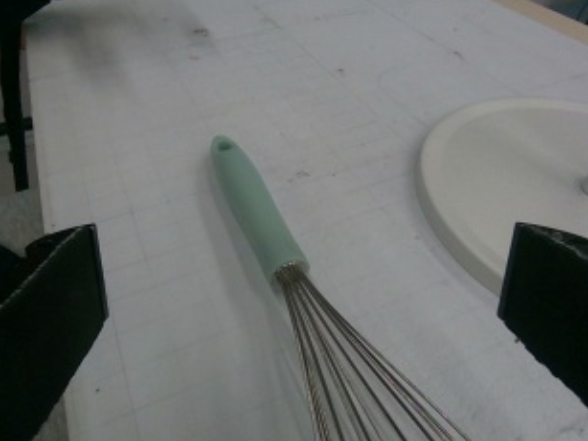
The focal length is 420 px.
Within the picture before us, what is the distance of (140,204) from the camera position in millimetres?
253

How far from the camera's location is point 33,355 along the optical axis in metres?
0.063

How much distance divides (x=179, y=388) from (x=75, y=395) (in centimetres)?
4.5

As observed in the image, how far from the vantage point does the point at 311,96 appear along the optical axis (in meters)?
0.344

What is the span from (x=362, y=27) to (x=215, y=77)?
17.6cm

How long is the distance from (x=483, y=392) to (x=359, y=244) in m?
0.093

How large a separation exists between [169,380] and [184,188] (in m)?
0.125

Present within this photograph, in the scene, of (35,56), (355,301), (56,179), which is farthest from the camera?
(35,56)

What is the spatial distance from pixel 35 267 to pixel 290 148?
0.791ft

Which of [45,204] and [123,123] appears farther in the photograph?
[123,123]

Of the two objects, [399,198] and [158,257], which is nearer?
[158,257]

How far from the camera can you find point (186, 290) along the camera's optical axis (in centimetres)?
21.3

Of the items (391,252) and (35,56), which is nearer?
(391,252)

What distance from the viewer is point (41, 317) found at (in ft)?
0.217

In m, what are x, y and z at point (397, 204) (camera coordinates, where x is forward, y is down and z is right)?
(0.264, -0.010, 0.063)

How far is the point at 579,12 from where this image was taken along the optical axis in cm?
208.6

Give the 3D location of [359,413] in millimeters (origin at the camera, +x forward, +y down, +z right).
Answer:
(178, 81, 27)

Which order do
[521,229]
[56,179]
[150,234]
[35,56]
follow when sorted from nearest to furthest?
[521,229], [150,234], [56,179], [35,56]

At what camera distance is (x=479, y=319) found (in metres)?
0.212

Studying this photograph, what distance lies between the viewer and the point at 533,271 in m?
0.089

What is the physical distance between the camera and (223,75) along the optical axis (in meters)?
0.363

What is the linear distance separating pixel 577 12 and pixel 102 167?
2.518m

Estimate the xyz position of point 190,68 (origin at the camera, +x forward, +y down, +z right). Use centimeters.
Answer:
(37.0, -13.8, -9.4)
